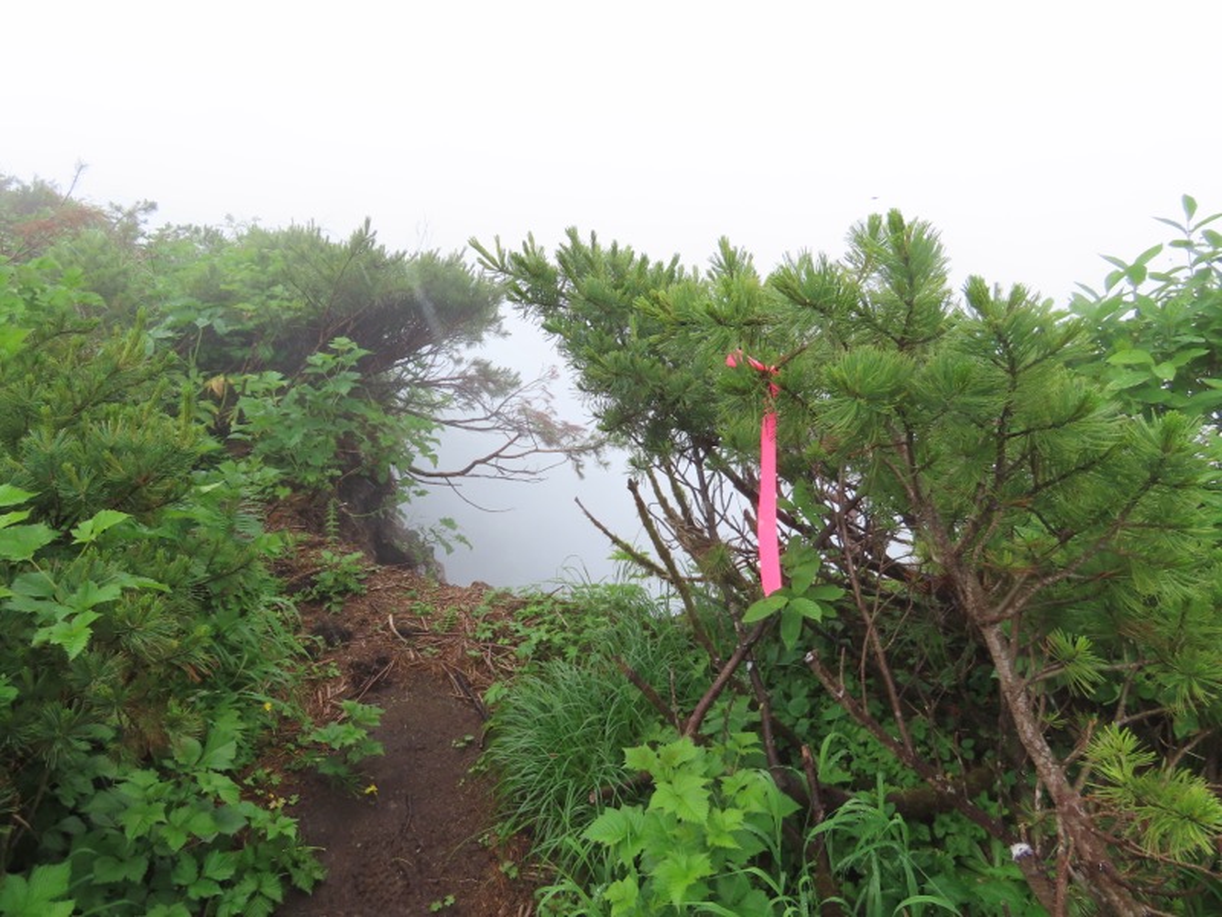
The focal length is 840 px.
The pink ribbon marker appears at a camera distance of 1245 millimeters.
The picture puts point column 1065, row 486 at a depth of 1073 millimeters.
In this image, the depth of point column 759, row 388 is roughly 1109 millimeters.
